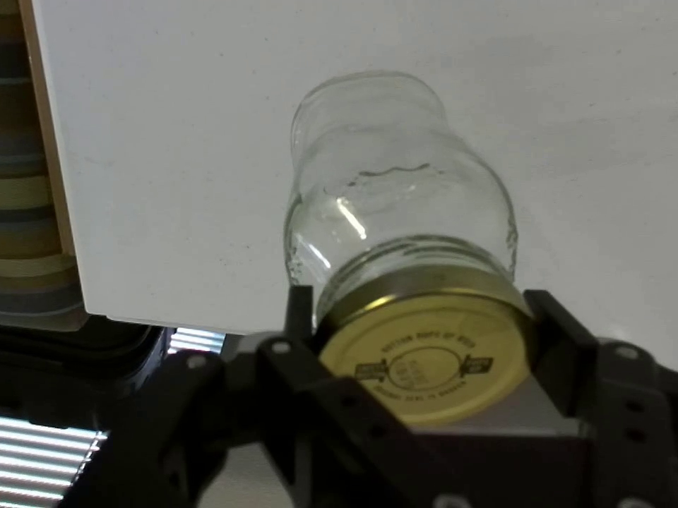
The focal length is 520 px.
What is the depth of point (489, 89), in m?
0.294
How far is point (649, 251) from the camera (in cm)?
34.9
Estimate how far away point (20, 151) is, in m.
0.377
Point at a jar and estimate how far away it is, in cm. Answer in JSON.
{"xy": [401, 224], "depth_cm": 15.7}
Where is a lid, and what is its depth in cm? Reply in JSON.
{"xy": [426, 330], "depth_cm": 13.9}
